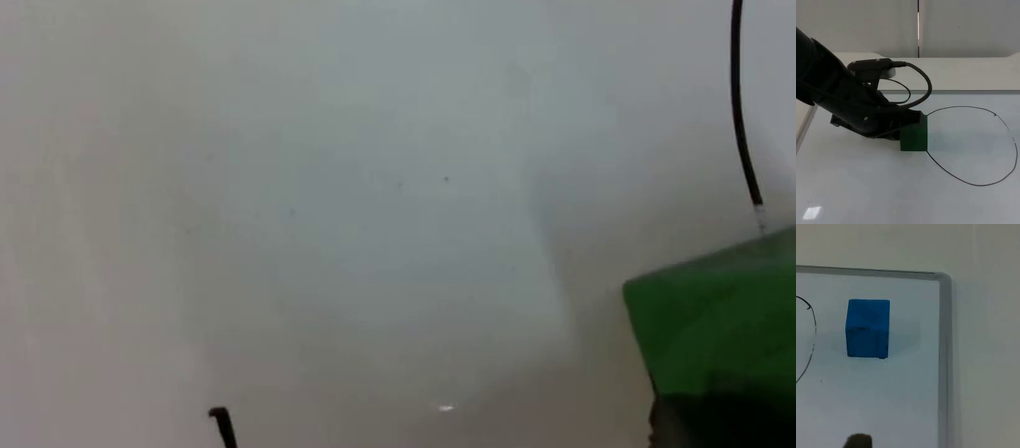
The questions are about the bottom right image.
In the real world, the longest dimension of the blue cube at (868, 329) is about 69 mm.
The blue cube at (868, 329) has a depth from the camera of 448 mm.
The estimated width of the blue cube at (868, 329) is 49 mm.
